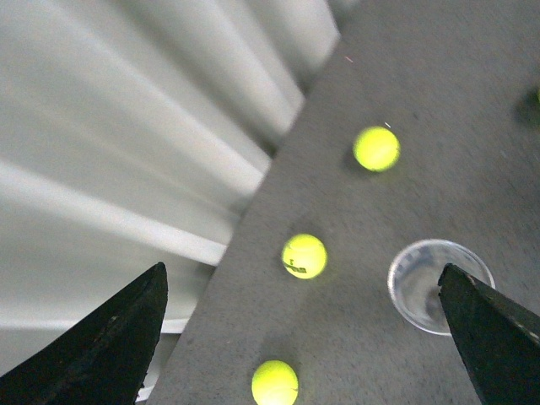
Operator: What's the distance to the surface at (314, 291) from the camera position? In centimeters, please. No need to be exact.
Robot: 55 cm
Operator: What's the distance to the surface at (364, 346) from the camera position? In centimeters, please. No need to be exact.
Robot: 48 cm
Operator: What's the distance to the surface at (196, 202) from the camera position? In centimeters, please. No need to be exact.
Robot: 55 cm
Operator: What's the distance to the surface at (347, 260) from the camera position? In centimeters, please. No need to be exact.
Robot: 54 cm
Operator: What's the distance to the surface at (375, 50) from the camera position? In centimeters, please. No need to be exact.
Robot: 66 cm
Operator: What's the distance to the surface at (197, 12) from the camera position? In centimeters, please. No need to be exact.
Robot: 43 cm
